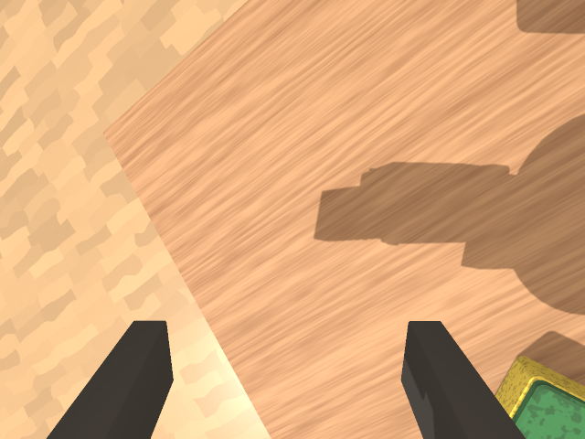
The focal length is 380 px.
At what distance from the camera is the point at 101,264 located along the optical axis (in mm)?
221

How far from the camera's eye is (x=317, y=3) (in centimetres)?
17.8

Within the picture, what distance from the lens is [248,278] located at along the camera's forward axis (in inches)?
7.57

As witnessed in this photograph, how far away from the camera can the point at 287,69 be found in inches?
7.22

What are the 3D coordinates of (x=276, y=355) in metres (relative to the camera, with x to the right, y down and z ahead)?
(-0.008, 0.068, 0.188)

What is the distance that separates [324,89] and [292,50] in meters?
0.025

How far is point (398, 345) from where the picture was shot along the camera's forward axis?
0.558 feet

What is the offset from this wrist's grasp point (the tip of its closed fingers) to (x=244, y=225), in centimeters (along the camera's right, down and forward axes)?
(-2.3, -3.4, 8.8)

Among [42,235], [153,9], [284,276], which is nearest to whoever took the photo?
[284,276]

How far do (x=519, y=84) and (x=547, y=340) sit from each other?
0.105 meters

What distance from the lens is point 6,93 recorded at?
242 mm

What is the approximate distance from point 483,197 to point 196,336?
0.158 metres

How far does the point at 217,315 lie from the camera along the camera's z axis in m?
0.198

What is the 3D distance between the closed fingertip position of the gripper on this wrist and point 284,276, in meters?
0.083

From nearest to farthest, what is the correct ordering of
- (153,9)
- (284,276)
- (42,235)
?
(284,276) < (153,9) < (42,235)

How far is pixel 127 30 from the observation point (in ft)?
0.696

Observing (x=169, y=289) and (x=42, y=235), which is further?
(x=42, y=235)

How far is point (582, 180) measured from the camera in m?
0.147

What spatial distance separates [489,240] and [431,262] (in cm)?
2.5

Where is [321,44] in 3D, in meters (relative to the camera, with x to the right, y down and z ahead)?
(0.014, -0.083, 0.178)

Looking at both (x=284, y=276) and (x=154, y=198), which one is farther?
(x=154, y=198)

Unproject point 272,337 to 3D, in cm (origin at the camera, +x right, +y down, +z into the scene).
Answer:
(-1.0, 5.9, 18.9)

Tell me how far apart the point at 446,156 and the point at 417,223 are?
0.031 metres

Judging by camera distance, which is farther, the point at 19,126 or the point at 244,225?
the point at 19,126

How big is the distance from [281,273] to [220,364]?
0.061 meters
